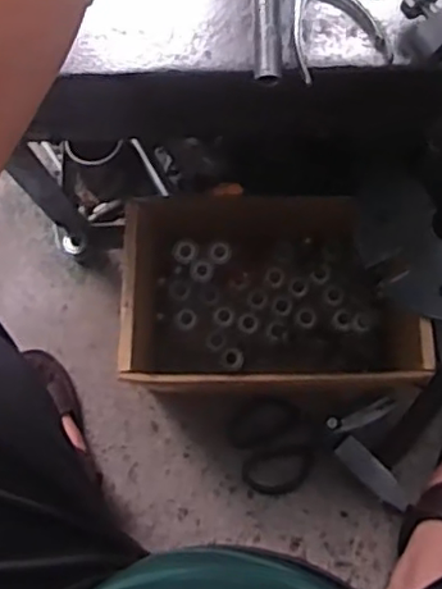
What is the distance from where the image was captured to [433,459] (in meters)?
0.916

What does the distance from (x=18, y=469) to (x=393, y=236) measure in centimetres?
43.1

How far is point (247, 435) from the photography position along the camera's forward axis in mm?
924

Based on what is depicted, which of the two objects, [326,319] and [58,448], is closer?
[58,448]

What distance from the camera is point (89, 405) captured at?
3.070 ft

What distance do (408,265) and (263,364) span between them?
242 millimetres

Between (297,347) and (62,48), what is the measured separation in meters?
0.663

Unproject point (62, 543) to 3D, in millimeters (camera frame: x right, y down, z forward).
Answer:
(-103, 160, 509)

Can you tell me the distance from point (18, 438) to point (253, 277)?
469 mm

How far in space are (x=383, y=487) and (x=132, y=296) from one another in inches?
14.91

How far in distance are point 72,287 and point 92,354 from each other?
0.296 feet

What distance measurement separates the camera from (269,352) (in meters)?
0.901

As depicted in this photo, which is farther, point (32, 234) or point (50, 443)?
point (32, 234)

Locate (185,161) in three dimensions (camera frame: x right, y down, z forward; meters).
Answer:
(-0.045, -0.172, 0.917)

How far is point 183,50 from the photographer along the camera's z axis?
0.527 m

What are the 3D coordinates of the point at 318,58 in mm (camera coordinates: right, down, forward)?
(73, -177, 519)

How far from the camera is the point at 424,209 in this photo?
737 millimetres

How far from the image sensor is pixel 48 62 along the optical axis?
0.875 feet

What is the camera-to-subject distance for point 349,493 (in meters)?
0.907

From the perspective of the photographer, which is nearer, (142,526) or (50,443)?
(50,443)

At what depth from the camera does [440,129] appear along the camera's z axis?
0.630 metres
